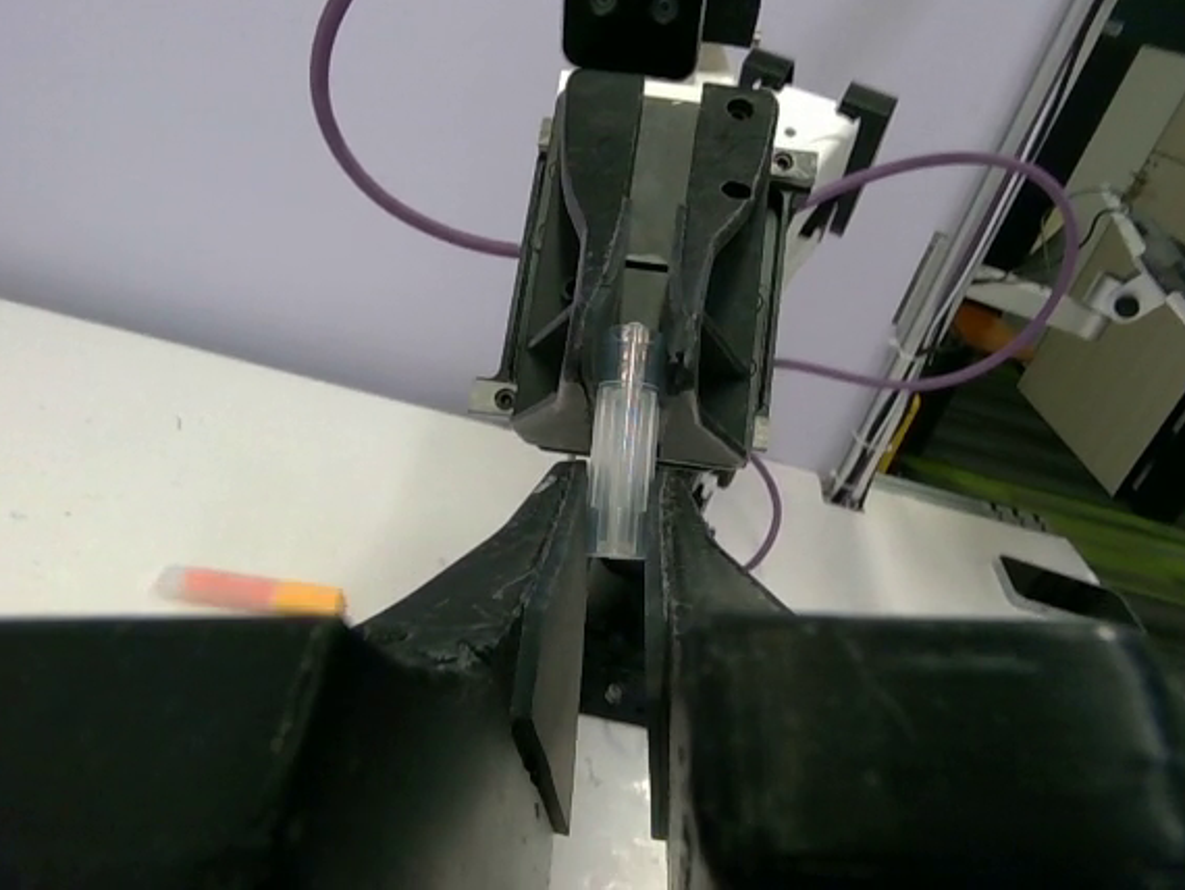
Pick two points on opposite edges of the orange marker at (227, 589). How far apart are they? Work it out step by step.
True size ≈ 12.4 cm
Edges: (159, 580), (344, 607)
Size in the image = √((344 − 159)² + (607 − 580)²) = 187 px
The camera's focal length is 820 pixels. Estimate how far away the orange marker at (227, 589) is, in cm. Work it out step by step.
Distance from the camera = focal length × true size / size in the image = 820 × 12.4 / 187 = 54.4 cm
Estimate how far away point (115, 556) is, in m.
0.552
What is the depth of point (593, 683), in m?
0.566
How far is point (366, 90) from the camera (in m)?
0.717
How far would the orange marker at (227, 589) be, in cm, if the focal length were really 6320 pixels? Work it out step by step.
Distance from the camera = focal length × true size / size in the image = 6320 × 12.4 / 187 = 419.1 cm
